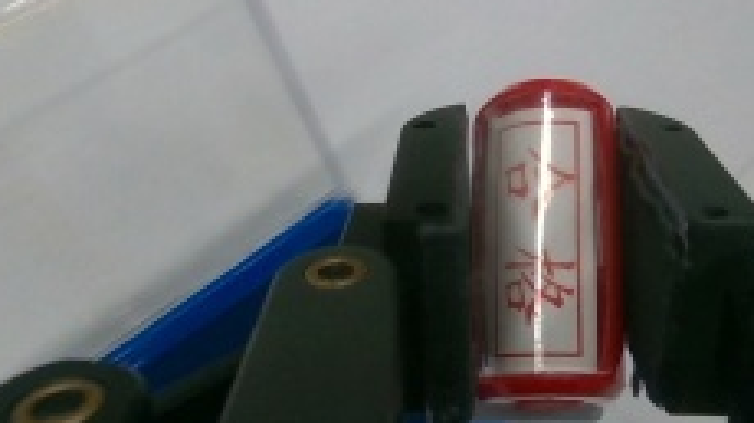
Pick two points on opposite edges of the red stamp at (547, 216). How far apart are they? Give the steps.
True span: about 4.9 cm
Opposite edges: (547, 80), (547, 411)
Apparent span = 411 - 80 = 331 px
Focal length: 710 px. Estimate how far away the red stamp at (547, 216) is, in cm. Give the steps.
Distance from the camera = focal length * true span / apparent span = 710 * 4.9 / 331 = 10.5 cm
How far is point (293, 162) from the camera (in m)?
0.231
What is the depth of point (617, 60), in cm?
25.6
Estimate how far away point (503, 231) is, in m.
0.103
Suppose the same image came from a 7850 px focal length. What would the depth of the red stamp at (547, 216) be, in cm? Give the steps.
Distance from the camera = focal length * true span / apparent span = 7850 * 4.9 / 331 = 116.2 cm
